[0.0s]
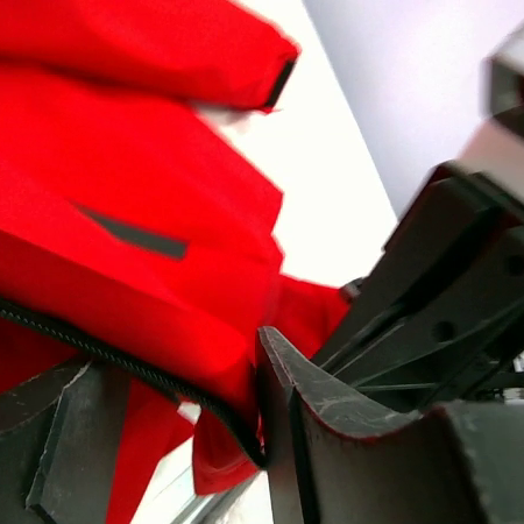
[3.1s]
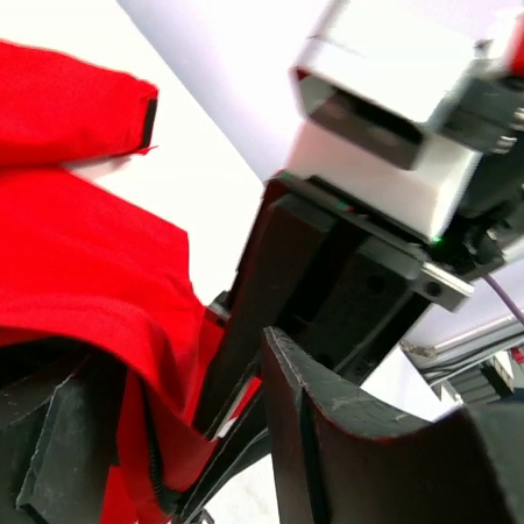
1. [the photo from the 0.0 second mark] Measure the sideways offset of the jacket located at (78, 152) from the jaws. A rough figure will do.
left 8 centimetres
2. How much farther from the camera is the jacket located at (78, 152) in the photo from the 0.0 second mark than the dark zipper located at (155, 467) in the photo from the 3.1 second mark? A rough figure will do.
13 centimetres
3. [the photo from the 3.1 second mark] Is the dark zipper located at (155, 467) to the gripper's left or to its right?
left
